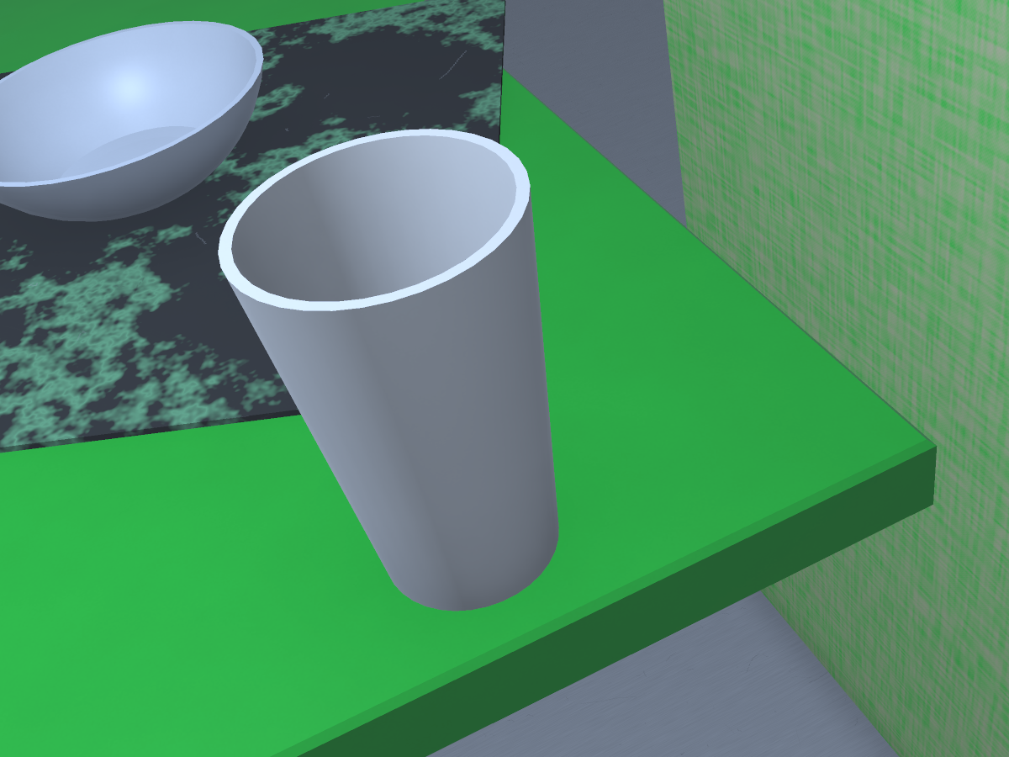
Need depth of the cup seen at (414,358) from the camera. Give it in cm. Roughly is fine. I'd say 25 cm.
Work out whether the bowl seen at (125,119) or the spot at pixel (503,197) is the more distant one. That's the bowl seen at (125,119).
Which is farther out, the spot at pixel (420,362) or the spot at pixel (101,108)? The spot at pixel (101,108) sits farther back.
